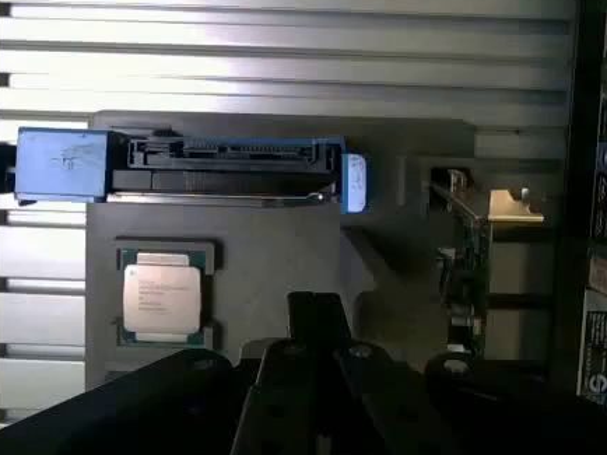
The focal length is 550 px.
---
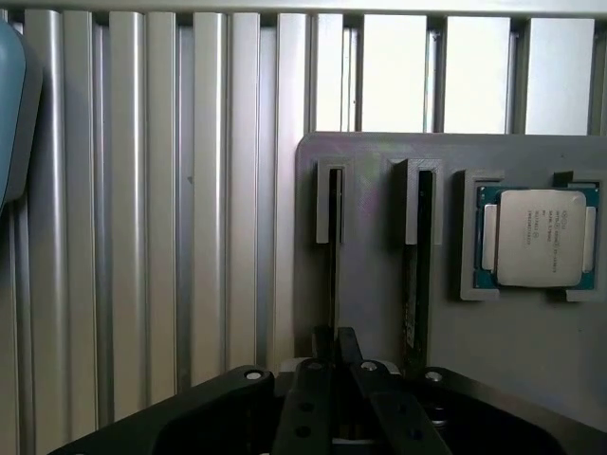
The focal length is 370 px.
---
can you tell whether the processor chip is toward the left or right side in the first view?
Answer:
left
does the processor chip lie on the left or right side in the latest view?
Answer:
right
